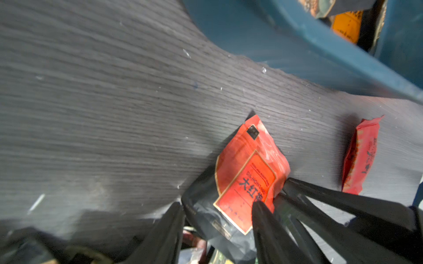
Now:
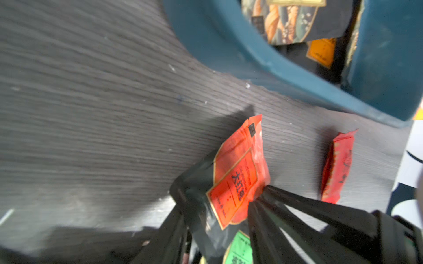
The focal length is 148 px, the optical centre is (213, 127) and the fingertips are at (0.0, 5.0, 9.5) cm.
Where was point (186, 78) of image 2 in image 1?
[200, 64]
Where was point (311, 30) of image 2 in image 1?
[336, 3]
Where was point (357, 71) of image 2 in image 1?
[385, 50]
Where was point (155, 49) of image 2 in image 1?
[169, 33]
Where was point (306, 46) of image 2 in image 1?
[329, 21]
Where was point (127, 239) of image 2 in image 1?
[148, 226]
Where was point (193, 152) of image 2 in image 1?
[209, 140]
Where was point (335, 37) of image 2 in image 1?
[363, 10]
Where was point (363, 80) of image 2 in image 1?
[391, 60]
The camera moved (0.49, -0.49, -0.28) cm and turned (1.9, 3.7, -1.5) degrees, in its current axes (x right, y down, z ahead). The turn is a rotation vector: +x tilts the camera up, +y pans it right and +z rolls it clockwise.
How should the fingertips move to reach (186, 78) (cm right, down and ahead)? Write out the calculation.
Match in image 1: (200, 64)
Lens distortion: small
Without the rotation = (200, 64) rotated by (-1.9, -3.7, 1.5) degrees = (192, 69)
Shift in y = 69 - 78 = -9 px, too small to triangulate
Depth: about 9.6 cm
Right of the camera: about -1.8 cm
Down from the camera: about -3.0 cm
Offset = (right, down, depth) - fingertips = (-1.8, -3.0, 9.6) - (0.0, 5.0, 9.5) = (-1.8, -8.0, 0.1) cm
Would closing now pinch that exact spot? no
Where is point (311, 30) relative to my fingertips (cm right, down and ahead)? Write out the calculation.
Match in image 1: (336, 3)
Lens distortion: small
Without the rotation = (336, 3) rotated by (-1.9, -3.7, 1.5) degrees = (321, 20)
Shift in x = 321 - 311 = 10 px
Pixels from centre = 321 - 213 = 108 px
Depth = (focal length * move right - pixels from centre * move ahead) / shift = (148 * 0.49 - 108 * (-0.28)) / 10 = (72.52 - (-30.24)) / 10 = 102.76 / 10 = 10.3 cm
Right of the camera: about 6.8 cm
Down from the camera: about -6.4 cm
Offset = (right, down, depth) - fingertips = (6.8, -6.4, 10.3) - (0.0, 5.0, 9.5) = (6.8, -11.4, 0.8) cm
Would closing now pinch that exact spot? no
